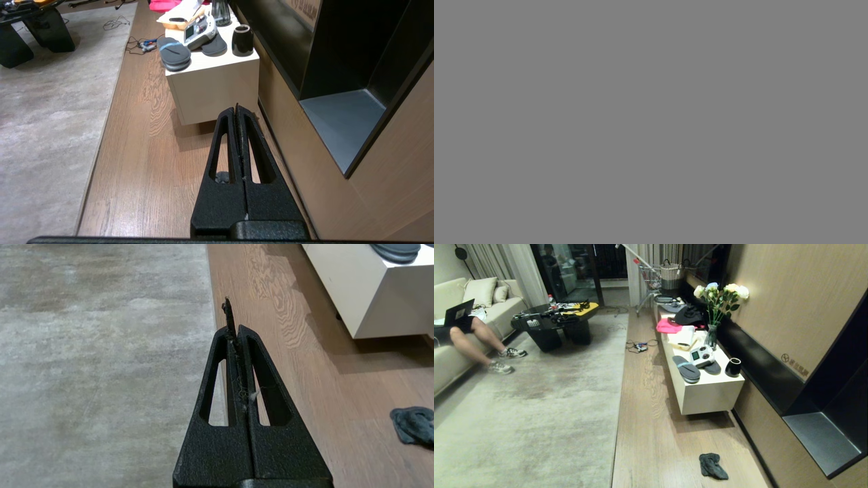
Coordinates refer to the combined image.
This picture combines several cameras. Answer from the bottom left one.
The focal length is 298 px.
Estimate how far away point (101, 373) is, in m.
1.077
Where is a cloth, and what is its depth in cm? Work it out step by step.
Position in the image: (418, 429)
Opposite edges: (419, 445), (426, 407)
Apparent size = sqrt((426 - 419)^2 + (445 - 407)^2) = 39 px
True size: about 11.8 cm
Distance = focal length * true size / apparent size = 298 * 11.8 / 39 = 90.2 cm
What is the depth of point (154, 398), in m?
1.002
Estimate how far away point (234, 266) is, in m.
1.520
